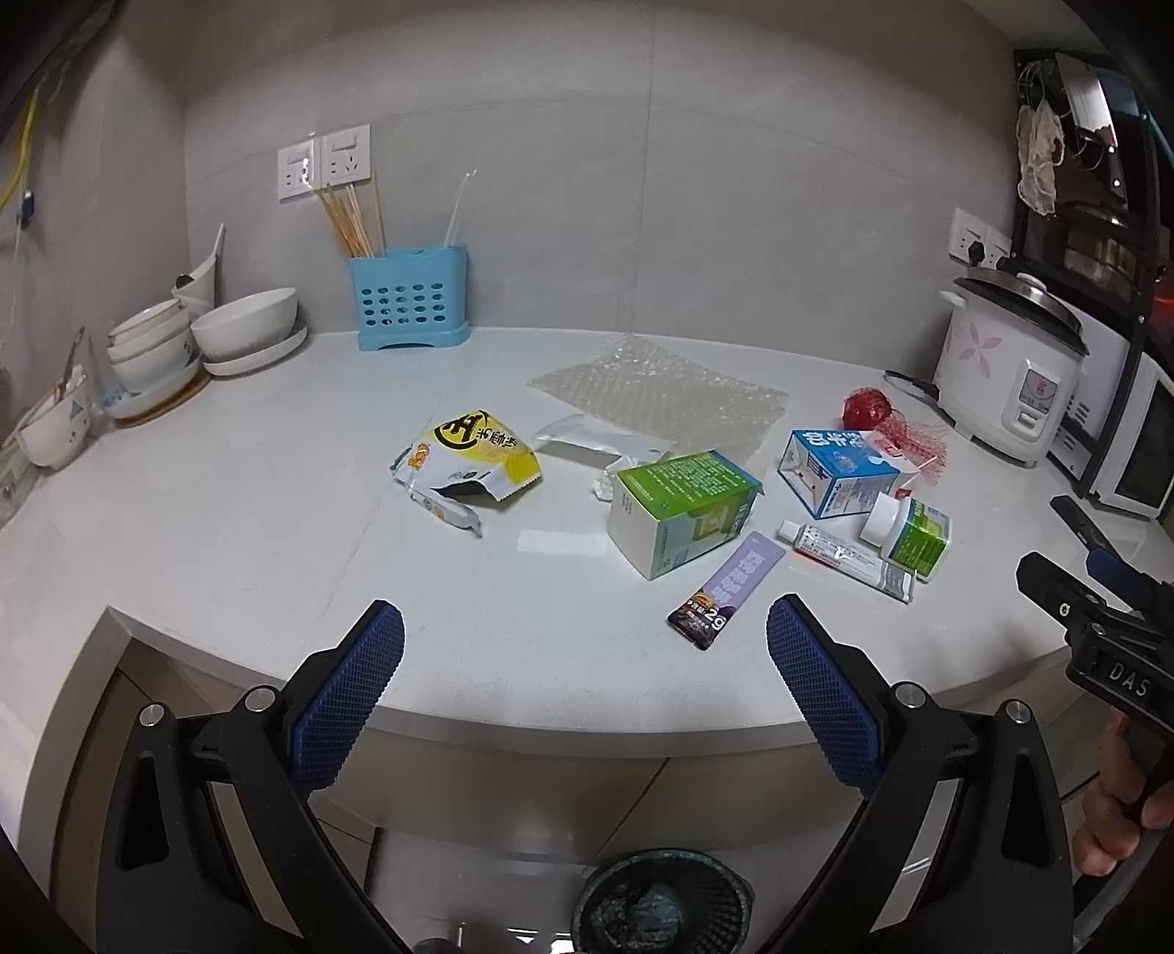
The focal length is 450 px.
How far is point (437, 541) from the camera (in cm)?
26.9
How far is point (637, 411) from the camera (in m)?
0.401
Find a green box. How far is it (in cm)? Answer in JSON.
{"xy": [679, 508], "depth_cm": 23.2}
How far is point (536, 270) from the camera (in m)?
0.566
